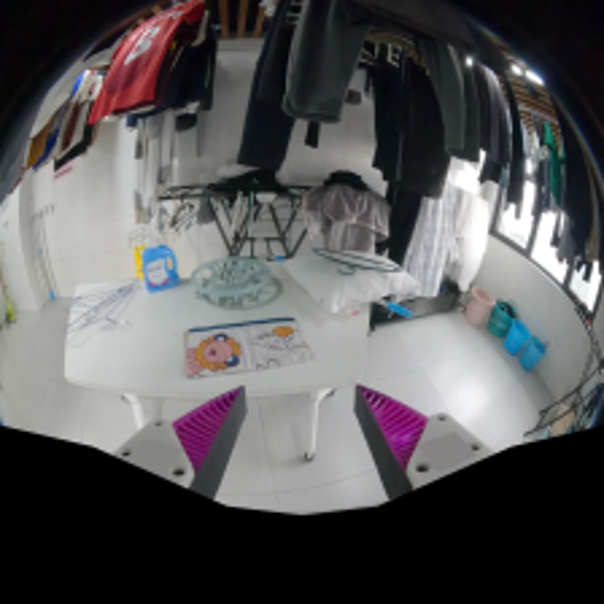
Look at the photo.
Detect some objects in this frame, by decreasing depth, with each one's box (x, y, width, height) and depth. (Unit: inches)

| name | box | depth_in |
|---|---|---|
| pink bucket | [464, 289, 32, 37] | 86.6 |
| black pants | [378, 186, 45, 78] | 57.7 |
| black metal drying rack | [159, 186, 151, 73] | 55.2 |
| white pillow | [283, 256, 138, 57] | 32.9 |
| blue detergent bottle | [143, 245, 35, 49] | 32.2 |
| cartoon zipper pouch | [186, 318, 127, 60] | 25.5 |

